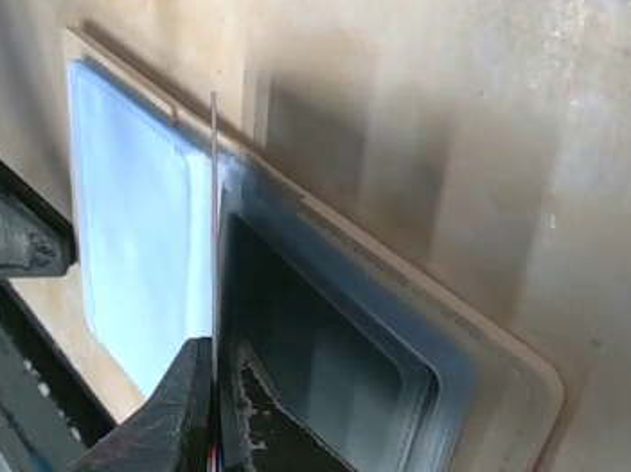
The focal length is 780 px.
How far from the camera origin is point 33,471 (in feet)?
1.308

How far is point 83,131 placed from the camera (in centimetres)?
20.6

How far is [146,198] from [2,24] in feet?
0.387

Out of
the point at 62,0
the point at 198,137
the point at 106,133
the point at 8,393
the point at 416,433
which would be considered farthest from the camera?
the point at 8,393

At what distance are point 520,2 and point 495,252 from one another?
0.037 metres

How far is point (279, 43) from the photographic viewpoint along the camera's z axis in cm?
14.6

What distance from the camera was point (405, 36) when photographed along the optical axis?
4.80 inches

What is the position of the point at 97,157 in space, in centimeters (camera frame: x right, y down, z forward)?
(-5.9, -2.1, 20.4)

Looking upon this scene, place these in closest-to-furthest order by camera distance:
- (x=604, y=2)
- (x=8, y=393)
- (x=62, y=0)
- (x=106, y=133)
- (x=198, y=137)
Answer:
1. (x=604, y=2)
2. (x=198, y=137)
3. (x=106, y=133)
4. (x=62, y=0)
5. (x=8, y=393)

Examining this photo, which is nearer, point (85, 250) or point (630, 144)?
point (630, 144)

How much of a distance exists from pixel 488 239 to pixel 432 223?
0.011 meters

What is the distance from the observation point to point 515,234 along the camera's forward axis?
116 mm

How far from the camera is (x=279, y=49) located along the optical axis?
14.6cm

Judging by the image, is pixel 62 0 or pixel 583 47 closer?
pixel 583 47

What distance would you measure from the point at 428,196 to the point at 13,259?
159mm

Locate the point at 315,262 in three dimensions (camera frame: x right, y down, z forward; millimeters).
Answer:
(0, 5, 144)

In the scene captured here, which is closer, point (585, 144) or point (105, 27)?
point (585, 144)

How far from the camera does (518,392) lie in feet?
0.408

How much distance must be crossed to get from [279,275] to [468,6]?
0.064m

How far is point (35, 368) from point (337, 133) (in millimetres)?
271

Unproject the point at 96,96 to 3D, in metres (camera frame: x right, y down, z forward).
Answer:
(-0.056, -0.036, 0.195)

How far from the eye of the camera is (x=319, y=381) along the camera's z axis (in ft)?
0.494

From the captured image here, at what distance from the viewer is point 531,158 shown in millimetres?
111
